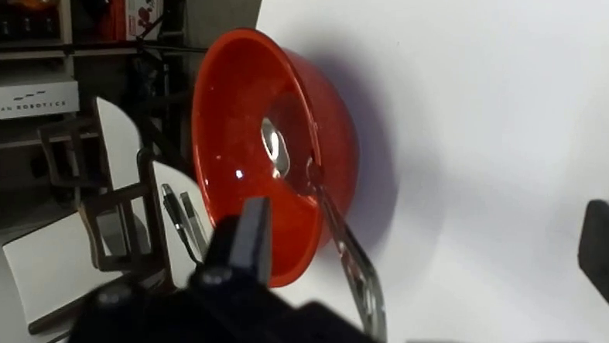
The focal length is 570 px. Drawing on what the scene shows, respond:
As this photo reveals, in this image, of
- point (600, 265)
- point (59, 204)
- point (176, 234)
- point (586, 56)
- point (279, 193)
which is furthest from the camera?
point (59, 204)

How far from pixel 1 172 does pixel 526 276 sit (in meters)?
2.164

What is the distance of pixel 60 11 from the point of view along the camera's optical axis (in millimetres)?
1842

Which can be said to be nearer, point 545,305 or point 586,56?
point 586,56

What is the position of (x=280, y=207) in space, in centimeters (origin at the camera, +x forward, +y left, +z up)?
(41.1, 1.7, -2.6)

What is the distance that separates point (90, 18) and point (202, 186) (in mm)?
1734

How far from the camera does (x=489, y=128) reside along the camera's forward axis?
274 mm

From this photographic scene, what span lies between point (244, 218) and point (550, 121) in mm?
164

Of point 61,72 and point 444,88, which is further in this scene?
point 61,72

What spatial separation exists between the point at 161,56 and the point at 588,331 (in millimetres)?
1894

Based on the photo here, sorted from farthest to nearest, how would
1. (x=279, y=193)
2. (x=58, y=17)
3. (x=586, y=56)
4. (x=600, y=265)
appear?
(x=58, y=17), (x=279, y=193), (x=586, y=56), (x=600, y=265)

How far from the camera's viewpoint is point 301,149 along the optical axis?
359mm

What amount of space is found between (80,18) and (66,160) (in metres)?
0.484

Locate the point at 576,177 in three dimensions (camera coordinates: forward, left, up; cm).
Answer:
(24.1, -11.6, -0.3)

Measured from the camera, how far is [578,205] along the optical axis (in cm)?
24.2

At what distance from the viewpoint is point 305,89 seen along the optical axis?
298 millimetres

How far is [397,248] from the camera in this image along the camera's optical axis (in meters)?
0.347

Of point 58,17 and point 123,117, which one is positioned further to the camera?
point 58,17

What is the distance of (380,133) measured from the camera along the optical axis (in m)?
0.341

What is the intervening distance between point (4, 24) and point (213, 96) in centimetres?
170.7

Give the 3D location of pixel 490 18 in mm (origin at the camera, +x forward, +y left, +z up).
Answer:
(262, -87, 72)

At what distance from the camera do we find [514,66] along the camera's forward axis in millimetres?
257

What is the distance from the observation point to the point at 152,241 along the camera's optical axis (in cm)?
155.3
